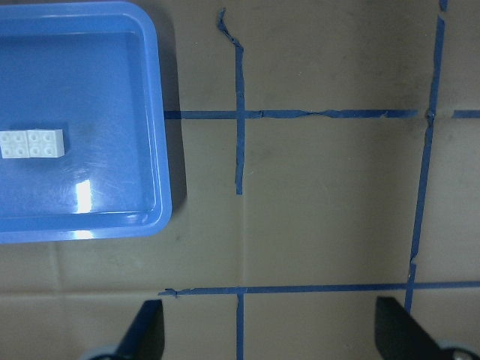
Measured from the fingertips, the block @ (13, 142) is 38.5 cm away.
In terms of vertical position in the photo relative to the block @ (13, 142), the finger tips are further down.
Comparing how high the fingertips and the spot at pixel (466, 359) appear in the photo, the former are higher.
